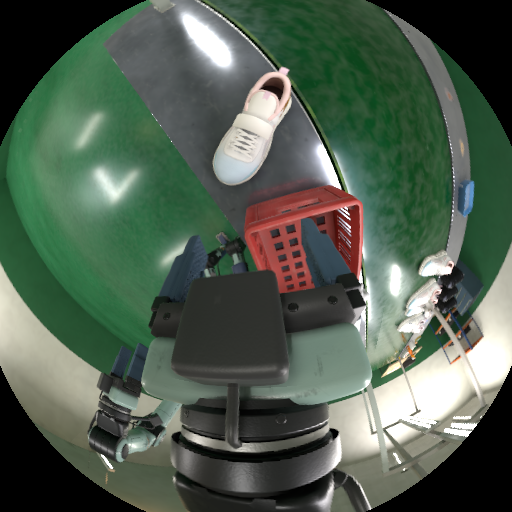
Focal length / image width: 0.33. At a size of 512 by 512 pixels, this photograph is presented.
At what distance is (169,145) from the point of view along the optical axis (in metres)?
0.889

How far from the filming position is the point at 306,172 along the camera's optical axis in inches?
14.46

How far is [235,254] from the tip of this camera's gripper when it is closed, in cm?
70.2

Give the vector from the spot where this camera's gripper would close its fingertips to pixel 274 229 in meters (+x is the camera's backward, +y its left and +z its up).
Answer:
(-0.299, -0.056, 0.056)

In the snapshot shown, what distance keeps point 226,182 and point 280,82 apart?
255mm

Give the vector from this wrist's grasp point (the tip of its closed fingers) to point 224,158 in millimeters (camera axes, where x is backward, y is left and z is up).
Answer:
(-141, 60, 182)

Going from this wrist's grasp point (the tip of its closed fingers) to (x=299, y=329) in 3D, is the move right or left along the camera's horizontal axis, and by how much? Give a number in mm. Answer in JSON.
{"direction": "right", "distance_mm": 22}

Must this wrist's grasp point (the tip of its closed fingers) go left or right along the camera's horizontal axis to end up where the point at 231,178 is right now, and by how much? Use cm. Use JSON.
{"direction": "left", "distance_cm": 4.8}

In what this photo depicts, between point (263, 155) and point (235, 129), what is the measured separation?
85 mm

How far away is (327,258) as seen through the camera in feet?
0.327

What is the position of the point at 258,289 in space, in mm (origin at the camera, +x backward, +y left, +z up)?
(-50, -1, -10)

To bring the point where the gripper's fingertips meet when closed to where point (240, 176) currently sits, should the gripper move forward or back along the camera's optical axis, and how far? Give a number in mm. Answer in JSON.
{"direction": "forward", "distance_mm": 171}

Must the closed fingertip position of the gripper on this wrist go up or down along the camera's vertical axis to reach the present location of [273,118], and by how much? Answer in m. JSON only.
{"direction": "up", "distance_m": 0.223}

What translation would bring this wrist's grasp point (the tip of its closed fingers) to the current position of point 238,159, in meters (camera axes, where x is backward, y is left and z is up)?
(-0.139, 0.030, 0.176)

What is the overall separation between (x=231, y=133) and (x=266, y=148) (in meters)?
0.080

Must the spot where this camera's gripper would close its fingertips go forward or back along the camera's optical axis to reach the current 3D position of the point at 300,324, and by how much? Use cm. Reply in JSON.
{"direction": "back", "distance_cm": 9.7}

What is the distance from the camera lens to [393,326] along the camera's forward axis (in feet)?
2.965

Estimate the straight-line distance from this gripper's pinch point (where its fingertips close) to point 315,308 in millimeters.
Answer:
105

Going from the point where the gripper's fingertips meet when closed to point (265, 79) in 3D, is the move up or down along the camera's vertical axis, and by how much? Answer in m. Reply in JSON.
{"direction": "up", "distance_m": 0.291}

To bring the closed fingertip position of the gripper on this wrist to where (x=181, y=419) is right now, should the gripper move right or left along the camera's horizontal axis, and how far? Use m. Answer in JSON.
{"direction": "left", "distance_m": 0.023}
